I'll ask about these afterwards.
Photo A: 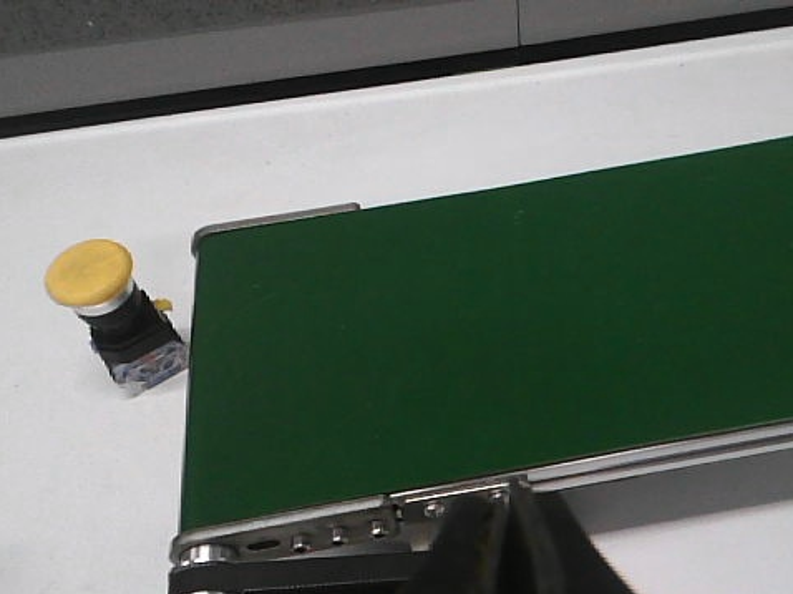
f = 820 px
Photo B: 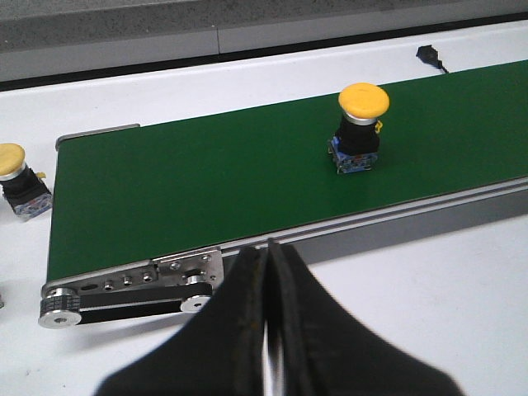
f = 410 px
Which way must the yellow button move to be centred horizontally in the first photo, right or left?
right
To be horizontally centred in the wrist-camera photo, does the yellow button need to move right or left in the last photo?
left
